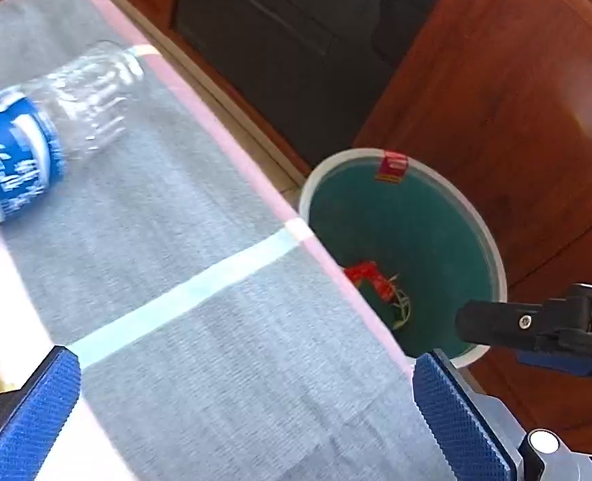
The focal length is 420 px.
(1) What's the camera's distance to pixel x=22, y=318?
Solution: 18.2 centimetres
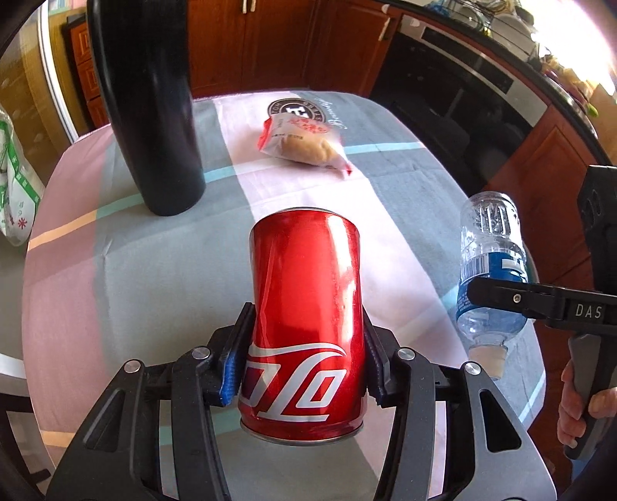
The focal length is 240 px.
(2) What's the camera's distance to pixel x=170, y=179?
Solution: 16.0 centimetres
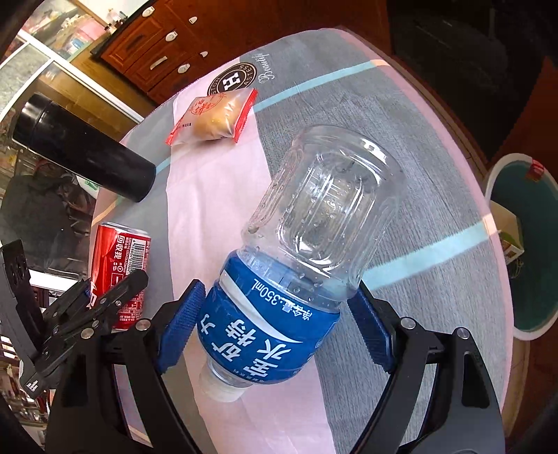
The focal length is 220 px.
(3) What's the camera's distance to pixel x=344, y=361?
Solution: 12.6 centimetres
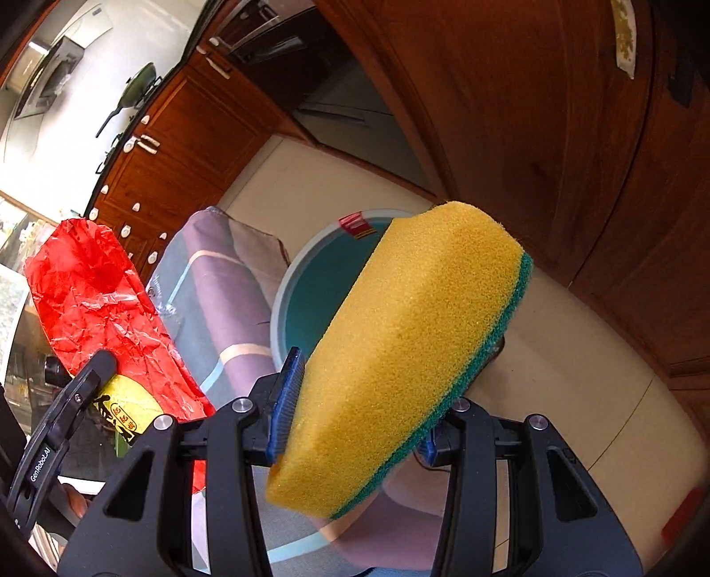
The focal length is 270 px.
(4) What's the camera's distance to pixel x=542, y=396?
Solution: 46.8 centimetres
